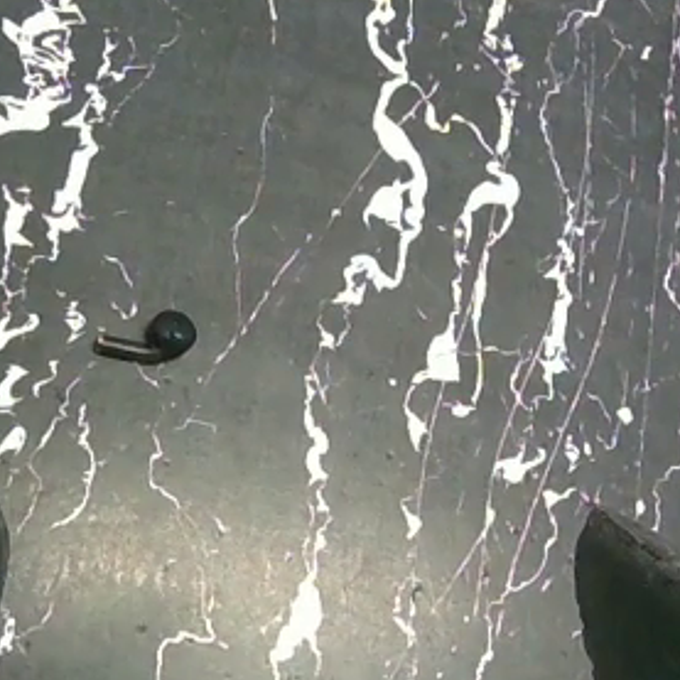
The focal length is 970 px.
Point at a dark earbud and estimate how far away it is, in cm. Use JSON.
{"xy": [170, 335], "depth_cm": 31.9}
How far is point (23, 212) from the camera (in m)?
0.322
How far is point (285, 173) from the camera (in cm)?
35.5
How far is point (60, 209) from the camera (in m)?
0.326
